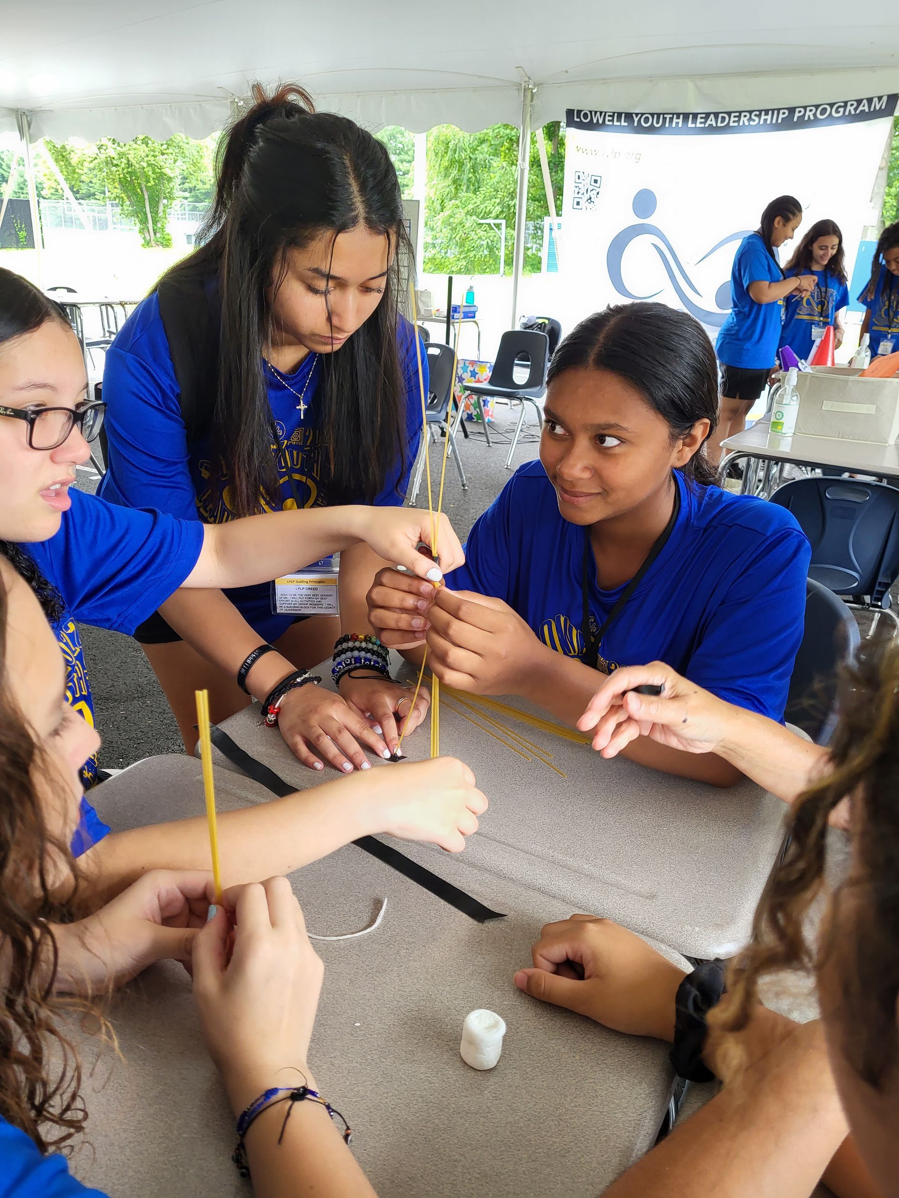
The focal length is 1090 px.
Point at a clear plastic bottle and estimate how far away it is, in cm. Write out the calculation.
Position in the image: (785, 405)
Edge pixels: (782, 435), (792, 367)
Size in pixels = sqrt((792 - 782)^2 + (435 - 367)^2) = 69 px
True size ≈ 16.8 cm
Depth = focal length * true size / size in pixels = 1090 * 16.8 / 69 = 265.4 cm
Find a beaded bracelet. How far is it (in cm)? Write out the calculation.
Position in the image: (273, 1102)
Edge pixels: (238, 1136), (325, 1099)
Size in pixels = sqrt((325 - 238)^2 + (1136 - 1099)^2) = 95 px
True size ≈ 5.5 cm
Depth = focal length * true size / size in pixels = 1090 * 5.5 / 95 = 63.1 cm
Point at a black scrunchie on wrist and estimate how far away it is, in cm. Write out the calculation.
Position in the image: (694, 1019)
Edge pixels: (686, 1078), (706, 961)
Size in pixels = sqrt((706 - 686)^2 + (1078 - 961)^2) = 119 px
True size ≈ 7.7 cm
Depth = focal length * true size / size in pixels = 1090 * 7.7 / 119 = 70.5 cm
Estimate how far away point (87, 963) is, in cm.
74.9
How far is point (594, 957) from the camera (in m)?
0.759
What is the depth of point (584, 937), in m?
0.774
